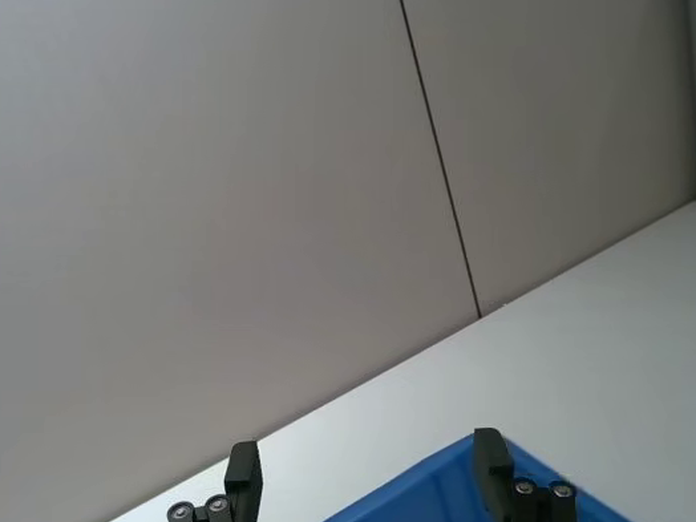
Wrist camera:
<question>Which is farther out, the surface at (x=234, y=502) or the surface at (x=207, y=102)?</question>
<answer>the surface at (x=207, y=102)</answer>
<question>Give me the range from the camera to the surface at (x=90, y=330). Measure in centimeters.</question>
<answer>44.2cm</answer>
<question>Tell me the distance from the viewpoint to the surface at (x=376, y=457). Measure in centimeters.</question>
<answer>45.9cm</answer>
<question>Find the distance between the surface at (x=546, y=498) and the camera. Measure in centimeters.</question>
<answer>14.3cm</answer>
